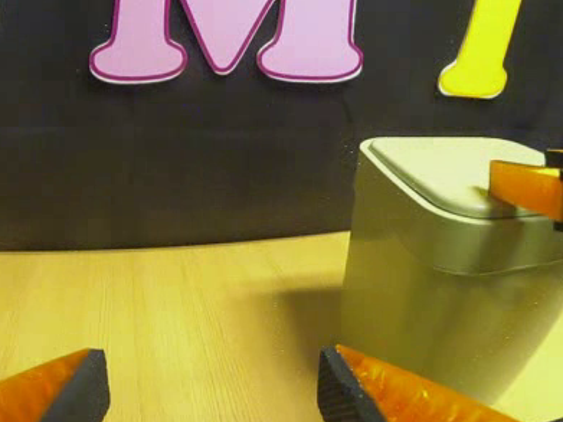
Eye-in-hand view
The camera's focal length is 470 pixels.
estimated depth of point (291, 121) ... 600 mm
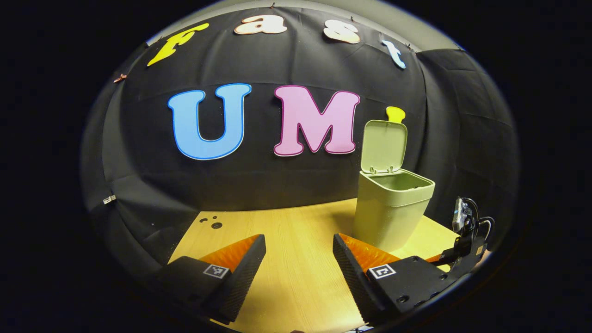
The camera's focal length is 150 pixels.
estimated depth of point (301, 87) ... 448 mm
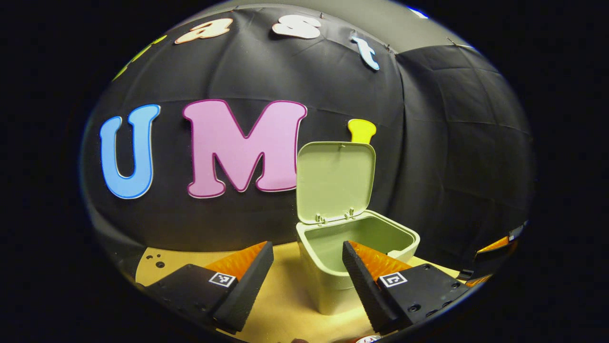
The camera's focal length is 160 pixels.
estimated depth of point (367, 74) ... 479 mm
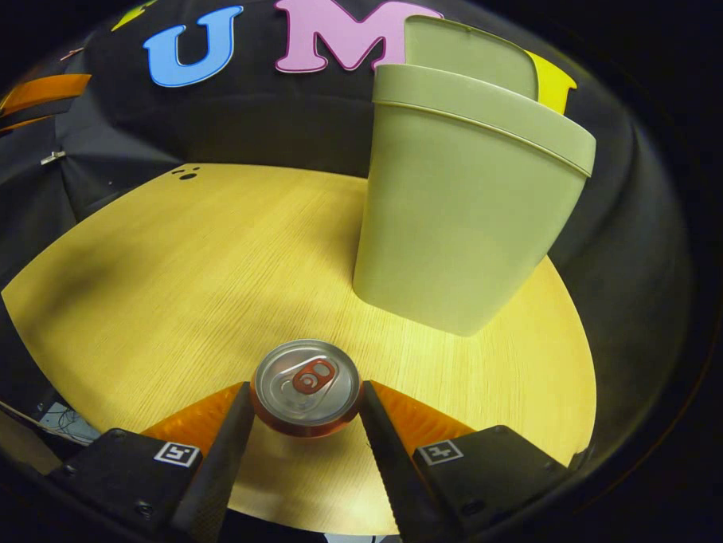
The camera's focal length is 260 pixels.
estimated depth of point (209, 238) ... 356 mm
